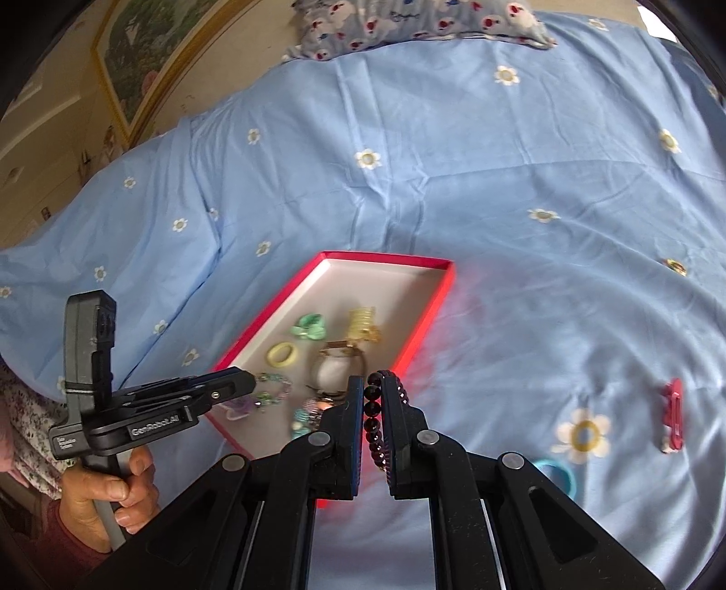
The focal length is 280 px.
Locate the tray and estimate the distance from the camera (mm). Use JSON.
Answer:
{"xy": [426, 317], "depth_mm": 265}

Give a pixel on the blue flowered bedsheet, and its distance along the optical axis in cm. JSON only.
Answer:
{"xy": [499, 204], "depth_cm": 37.6}

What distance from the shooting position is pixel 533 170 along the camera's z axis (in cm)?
35.4

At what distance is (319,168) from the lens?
0.517 metres

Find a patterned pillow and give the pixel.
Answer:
(421, 22)

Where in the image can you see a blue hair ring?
[560,474]

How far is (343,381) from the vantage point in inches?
10.51

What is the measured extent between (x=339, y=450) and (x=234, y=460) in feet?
0.100

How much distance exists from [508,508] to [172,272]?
836 millimetres

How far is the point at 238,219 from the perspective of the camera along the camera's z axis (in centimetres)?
68.8

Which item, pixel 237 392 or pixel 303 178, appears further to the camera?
pixel 303 178

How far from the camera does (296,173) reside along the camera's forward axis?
54.7 cm

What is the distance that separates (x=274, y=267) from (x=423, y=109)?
1.406ft

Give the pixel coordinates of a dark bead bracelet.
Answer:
[372,419]

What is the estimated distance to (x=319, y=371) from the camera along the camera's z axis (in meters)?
0.285

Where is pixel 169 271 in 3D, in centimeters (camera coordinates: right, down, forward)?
(-55.4, -11.2, 62.8)

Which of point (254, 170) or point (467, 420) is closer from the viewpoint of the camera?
point (467, 420)

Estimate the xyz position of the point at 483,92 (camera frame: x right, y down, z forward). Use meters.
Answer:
(0.206, -0.393, 0.354)

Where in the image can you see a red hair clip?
(671,415)

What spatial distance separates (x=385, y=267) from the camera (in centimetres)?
36.9

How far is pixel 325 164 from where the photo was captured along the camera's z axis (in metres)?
0.507

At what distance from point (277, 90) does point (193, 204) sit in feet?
1.455

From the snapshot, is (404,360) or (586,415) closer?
(586,415)
